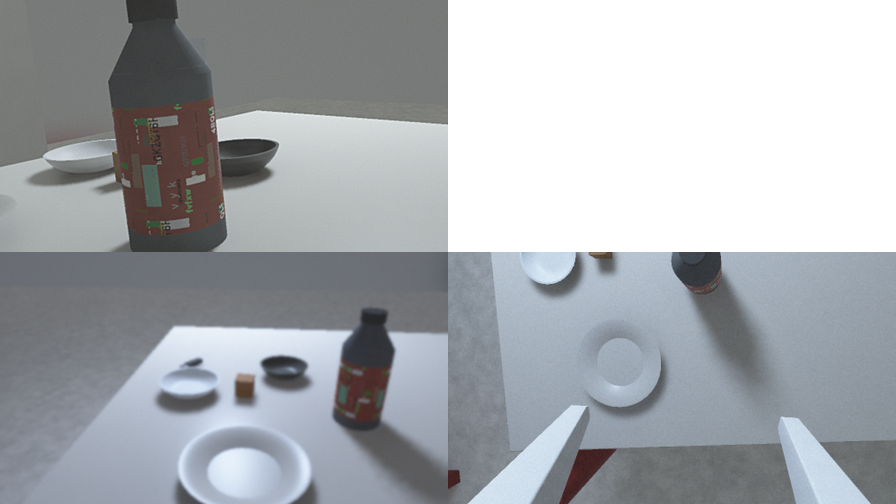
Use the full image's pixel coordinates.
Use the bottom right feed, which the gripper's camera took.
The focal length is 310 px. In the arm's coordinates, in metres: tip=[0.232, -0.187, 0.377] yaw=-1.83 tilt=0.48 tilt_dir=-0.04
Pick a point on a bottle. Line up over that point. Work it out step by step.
Bottle: at (697, 264)
Spot straight below the gripper: (715, 348)
Gap right in the image ~ -0.022 m
Gap up in the image ~ 0.101 m
Image right, in the arm's axes = (cos(yaw), sin(yaw)) = (cos(-1.83), sin(-1.83)) = (-0.256, -0.967)
Image up, in the arm's axes = (-sin(yaw), cos(yaw)) = (0.967, -0.256)
Move = gap right * image right + gap up * image up = -0.022 * (-0.256, -0.967) + 0.101 * (0.967, -0.256) = (0.103, -0.005) m
Goal = tip + move = (0.232, -0.187) + (0.103, -0.005) = (0.335, -0.192) m
Distance to move = sqrt(0.103**2 + (-0.005)**2) = 0.103 m
Lined up before the move (within 0.02 m)? 0.103 >= 0.02, so no
